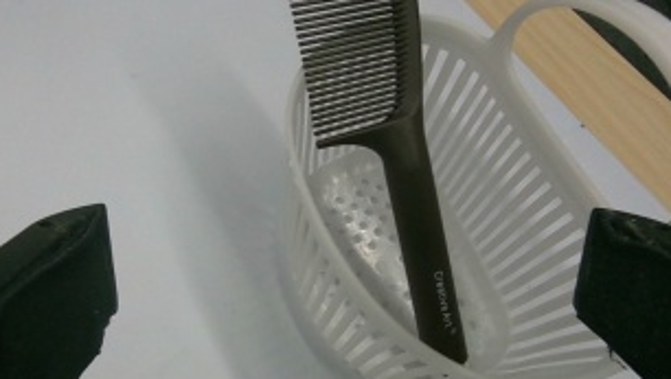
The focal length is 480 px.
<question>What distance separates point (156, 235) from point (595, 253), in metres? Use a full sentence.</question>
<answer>The actual distance between point (156, 235) and point (595, 253) is close to 0.195 metres.</answer>
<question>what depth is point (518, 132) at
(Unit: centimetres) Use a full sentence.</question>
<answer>The z-distance from the camera to point (518, 132) is 18.8 centimetres.</answer>
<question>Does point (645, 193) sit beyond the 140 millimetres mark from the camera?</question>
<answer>yep</answer>
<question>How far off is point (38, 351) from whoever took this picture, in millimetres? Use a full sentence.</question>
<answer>Along the camera's viewing axis, point (38, 351) is 62 millimetres out.</answer>
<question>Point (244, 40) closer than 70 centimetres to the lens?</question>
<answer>yep</answer>
